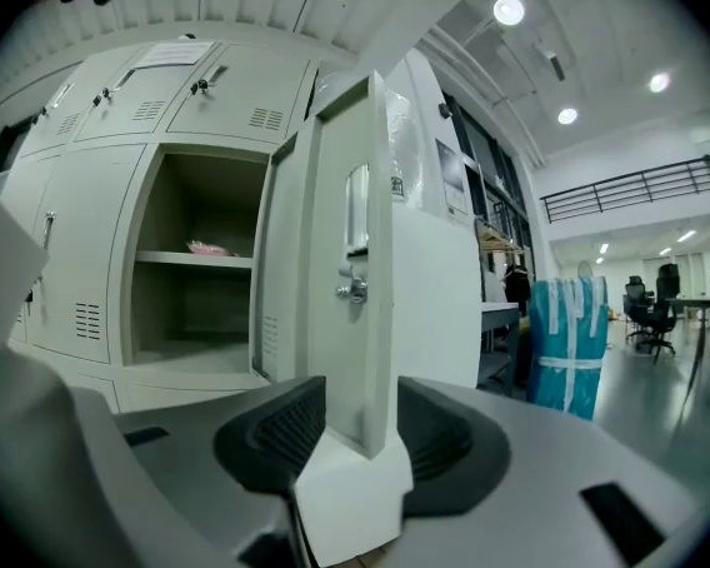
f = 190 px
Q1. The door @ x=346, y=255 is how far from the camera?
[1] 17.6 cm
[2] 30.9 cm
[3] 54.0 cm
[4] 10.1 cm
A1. [1]

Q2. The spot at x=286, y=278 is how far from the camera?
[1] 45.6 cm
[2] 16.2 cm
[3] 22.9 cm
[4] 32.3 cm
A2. [3]

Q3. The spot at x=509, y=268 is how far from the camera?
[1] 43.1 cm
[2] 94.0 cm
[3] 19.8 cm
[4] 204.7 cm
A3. [4]

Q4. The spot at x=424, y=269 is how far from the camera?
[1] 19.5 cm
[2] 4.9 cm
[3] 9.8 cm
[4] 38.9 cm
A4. [4]

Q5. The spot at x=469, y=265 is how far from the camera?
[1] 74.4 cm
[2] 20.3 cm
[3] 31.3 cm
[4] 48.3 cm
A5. [4]

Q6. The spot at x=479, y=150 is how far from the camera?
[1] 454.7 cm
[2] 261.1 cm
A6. [2]

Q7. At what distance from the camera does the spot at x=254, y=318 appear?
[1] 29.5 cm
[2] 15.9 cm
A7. [1]

